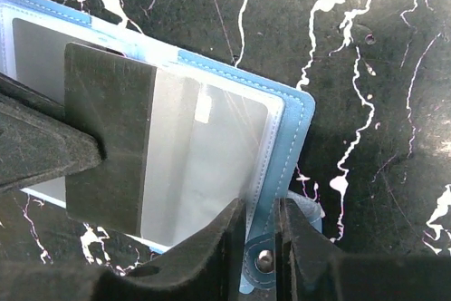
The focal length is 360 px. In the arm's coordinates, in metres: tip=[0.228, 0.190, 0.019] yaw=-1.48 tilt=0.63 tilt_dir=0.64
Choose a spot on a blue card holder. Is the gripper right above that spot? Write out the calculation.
Blue card holder: pixel (11, 4)
Spot straight below the gripper: (260, 203)
Offset right in the image ≈ -0.113 m
Offset up in the image ≈ 0.078 m
Image right, in the arm's axes = (cos(yaw), sin(yaw)) = (cos(-1.48), sin(-1.48)) = (0.091, -0.996)
Image up, in the arm's axes = (-sin(yaw), cos(yaw)) = (0.996, 0.091)
Move = offset right · image right + offset up · image up = -0.113 · (0.091, -0.996) + 0.078 · (0.996, 0.091) = (0.067, 0.120) m
Target = tip + move = (0.228, 0.190) + (0.067, 0.120) = (0.295, 0.310) m
Length of the move = √(0.067² + 0.120²) = 0.137 m
Lined up (within 0.02 m)? 0.137 ≥ 0.02, so no
